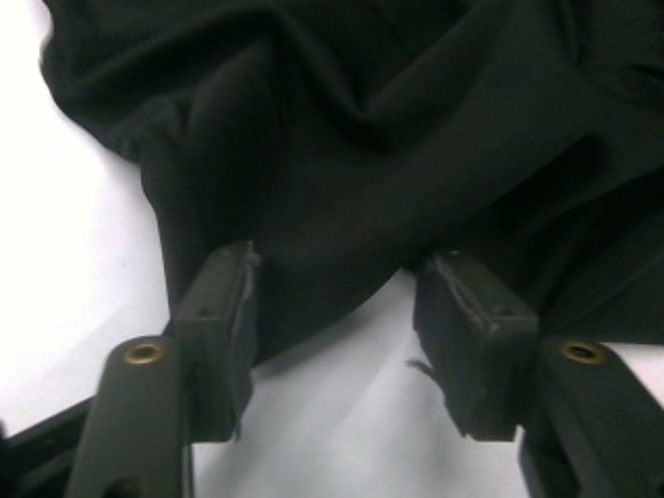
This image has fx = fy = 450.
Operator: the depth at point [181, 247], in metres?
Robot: Roughly 0.10 metres.
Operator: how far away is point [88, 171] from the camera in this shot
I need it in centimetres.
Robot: Close to 14 centimetres.
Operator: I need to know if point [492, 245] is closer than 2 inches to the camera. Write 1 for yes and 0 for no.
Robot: 0
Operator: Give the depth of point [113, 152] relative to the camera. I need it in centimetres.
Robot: 14 centimetres from the camera.
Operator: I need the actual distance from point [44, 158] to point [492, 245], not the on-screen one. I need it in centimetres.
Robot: About 14 centimetres apart.
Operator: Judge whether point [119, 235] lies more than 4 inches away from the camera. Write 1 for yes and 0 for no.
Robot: 1
